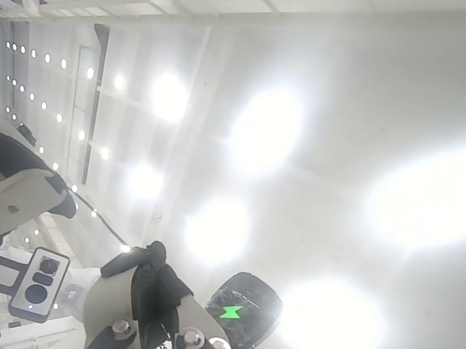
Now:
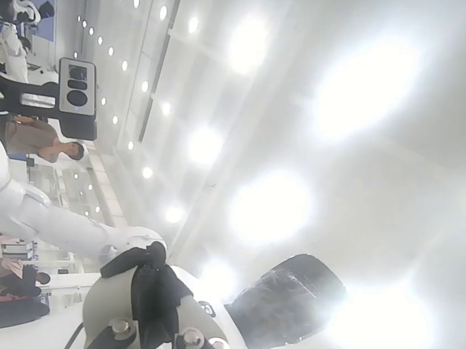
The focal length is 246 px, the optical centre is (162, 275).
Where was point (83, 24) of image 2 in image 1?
[12, 82]
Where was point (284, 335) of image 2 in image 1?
[239, 345]
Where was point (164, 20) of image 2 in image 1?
[92, 78]
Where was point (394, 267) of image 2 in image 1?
[324, 269]
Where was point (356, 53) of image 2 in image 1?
[256, 103]
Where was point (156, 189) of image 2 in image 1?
[106, 226]
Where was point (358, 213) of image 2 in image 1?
[286, 228]
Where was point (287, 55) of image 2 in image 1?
[203, 105]
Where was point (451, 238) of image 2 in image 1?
[359, 240]
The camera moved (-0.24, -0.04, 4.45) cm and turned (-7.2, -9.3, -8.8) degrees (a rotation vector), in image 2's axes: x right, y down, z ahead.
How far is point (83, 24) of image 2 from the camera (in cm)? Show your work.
In image 1: (12, 82)
Lens distortion: small
Without the rotation = (12, 82) rotated by (7.2, 9.3, 8.8) degrees = (82, 25)
Disparity in x = 82 − 83 = -1 px, too small to triangulate
Estimated depth ≈ 519.8 cm
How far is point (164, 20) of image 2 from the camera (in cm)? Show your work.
In image 1: (92, 78)
Lens distortion: small
Without the rotation = (92, 78) rotated by (7.2, 9.3, 8.8) degrees = (164, 21)
Disparity in y = 21 − 20 = 1 px, too small to triangulate
Estimated depth ≈ 420.8 cm
